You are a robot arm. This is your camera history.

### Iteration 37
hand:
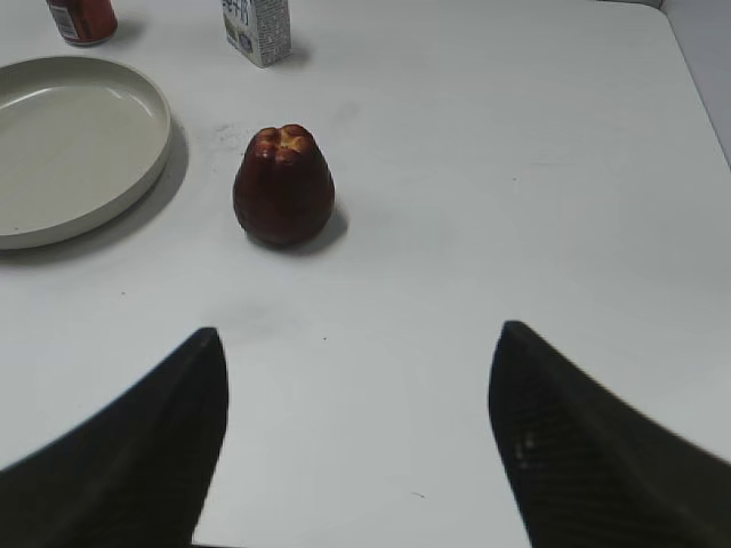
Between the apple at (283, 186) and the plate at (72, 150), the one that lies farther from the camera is the plate.
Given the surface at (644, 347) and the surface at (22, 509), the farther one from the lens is the surface at (644, 347).
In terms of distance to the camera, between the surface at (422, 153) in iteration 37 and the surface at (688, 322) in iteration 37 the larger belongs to the surface at (422, 153) in iteration 37.

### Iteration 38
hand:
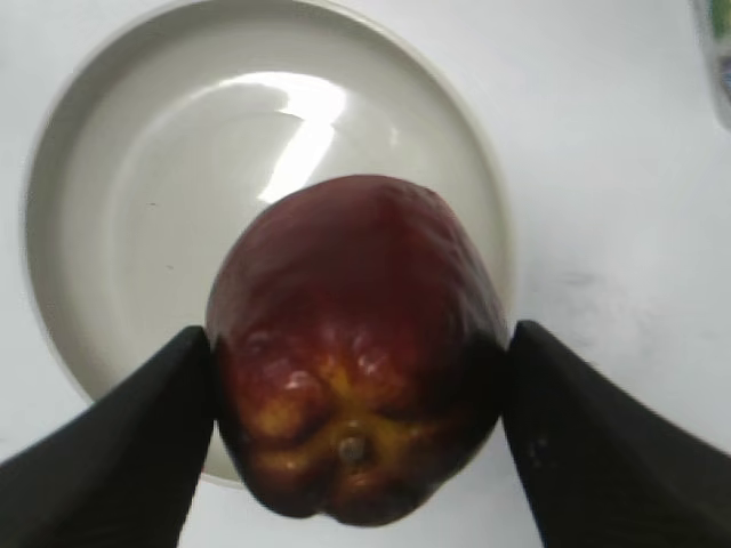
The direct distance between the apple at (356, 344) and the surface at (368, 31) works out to 16 cm.

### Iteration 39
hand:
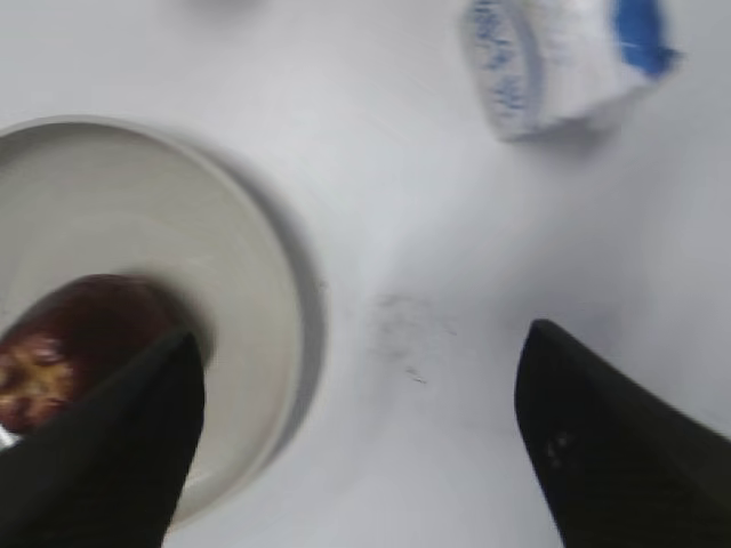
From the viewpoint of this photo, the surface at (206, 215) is 26 cm away.
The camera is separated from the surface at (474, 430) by 28 cm.
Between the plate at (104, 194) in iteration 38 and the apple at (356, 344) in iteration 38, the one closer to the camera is the apple.
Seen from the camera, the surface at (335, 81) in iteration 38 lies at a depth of 22 cm.
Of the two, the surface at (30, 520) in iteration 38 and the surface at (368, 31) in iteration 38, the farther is the surface at (368, 31) in iteration 38.
